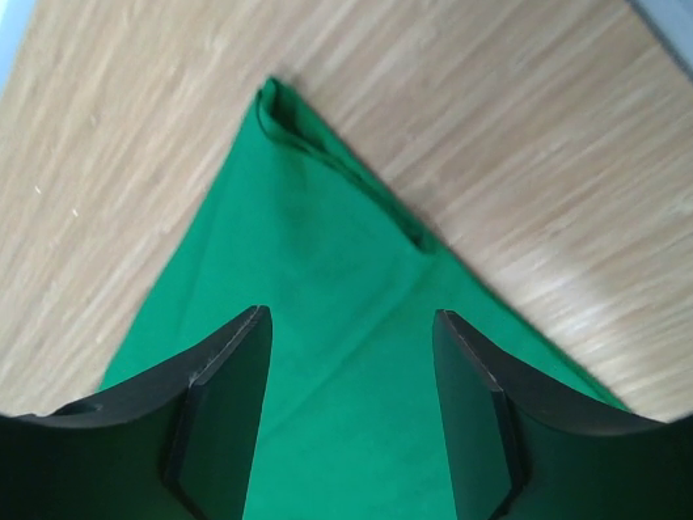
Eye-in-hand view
Query: For the point at (x=605, y=104) and the point at (x=228, y=443), which is farther from the camera?
Result: The point at (x=605, y=104).
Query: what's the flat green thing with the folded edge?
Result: It's a piece of green cloth.
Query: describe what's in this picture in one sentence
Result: Two dark gripper fingers are open above a green cloth with a folded corner, lying on a light wood-grain surface.
Query: How far away from the viewer does the point at (x=97, y=405) sit? Roughly is fine. Say it as you would aloud.
Result: Seven centimetres.
Query: Which is closer to where the photo was taken from, the green cloth at pixel (x=317, y=335) or the point at (x=515, y=237)?
Result: The point at (x=515, y=237).
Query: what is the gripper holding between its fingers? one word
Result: Nothing
